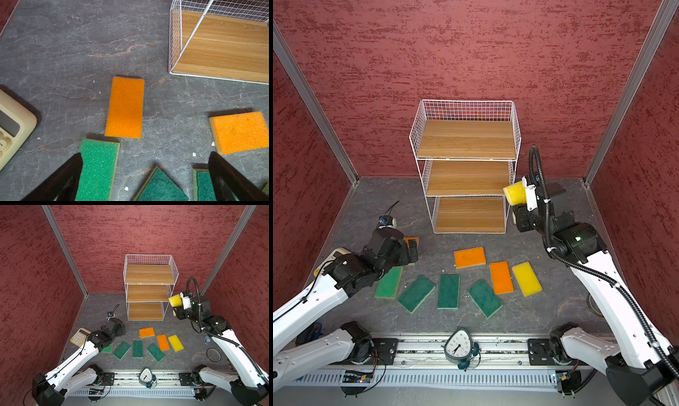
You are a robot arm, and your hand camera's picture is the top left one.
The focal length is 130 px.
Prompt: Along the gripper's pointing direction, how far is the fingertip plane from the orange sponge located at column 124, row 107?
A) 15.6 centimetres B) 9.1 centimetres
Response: A)

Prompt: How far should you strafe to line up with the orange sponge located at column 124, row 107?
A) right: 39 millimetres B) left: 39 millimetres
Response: B)

